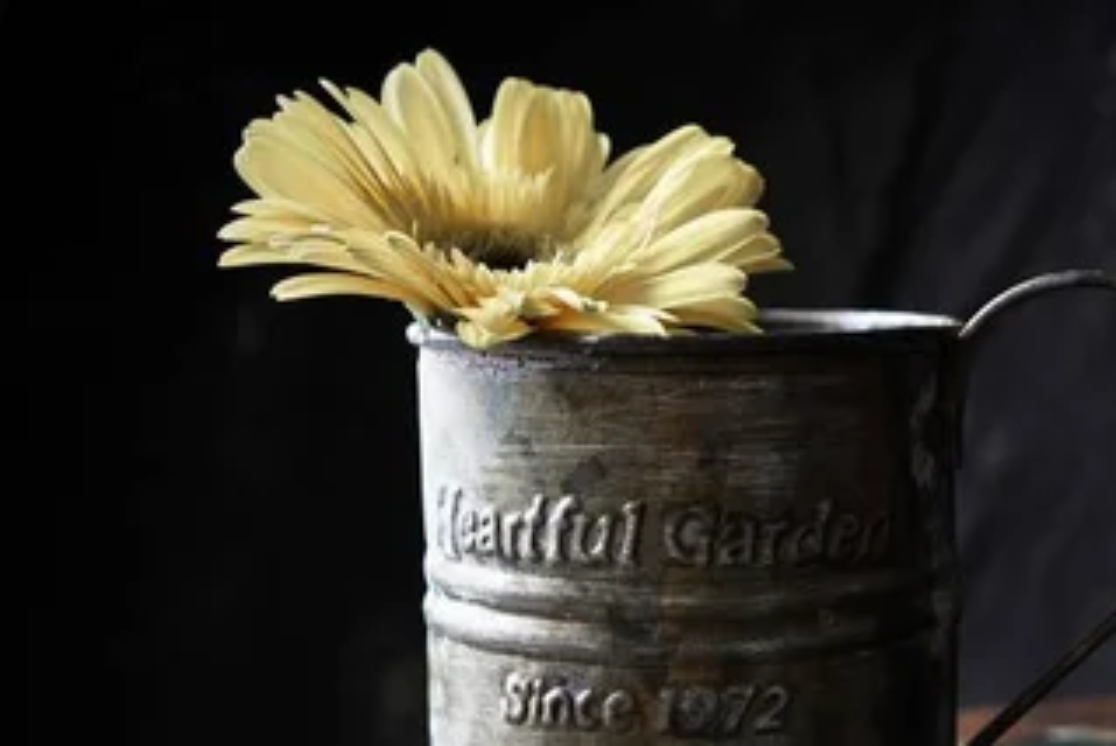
What's the distance between the metal container rim located at (711, 348) and the yellow gerbera daisy located at (502, 211)?
Options: 5.6 cm | 3.0 cm | 10.4 cm | 19.5 cm
5.6 cm
I'd like the distance from the camera to the metal tin mug located at (715, 600).
Options: 15.8 cm | 41.9 cm | 68.4 cm | 25.7 cm
68.4 cm
distance from camera to the spot at pixel (778, 467)?
Options: 132.9 cm | 68.0 cm | 34.8 cm
68.0 cm
What is the distance between the camera and the metal container rim located at (711, 348)?
Options: 40.9 cm | 67.0 cm
67.0 cm
The yellow gerbera daisy — depth?
Options: 110.0 cm | 70.6 cm | 267.0 cm | 171.3 cm
70.6 cm
distance from the metal tin mug located at (715, 600) to the spot at pixel (435, 243)?
Options: 7.5 cm | 5.3 cm
7.5 cm
